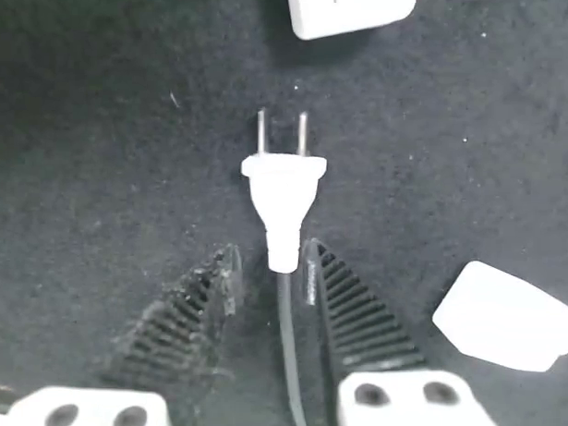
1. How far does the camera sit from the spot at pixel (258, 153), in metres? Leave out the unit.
0.133
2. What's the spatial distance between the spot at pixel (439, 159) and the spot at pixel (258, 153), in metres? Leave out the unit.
0.063
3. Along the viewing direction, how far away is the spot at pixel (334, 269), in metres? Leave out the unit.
0.114
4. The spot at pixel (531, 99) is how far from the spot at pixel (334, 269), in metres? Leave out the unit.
0.093
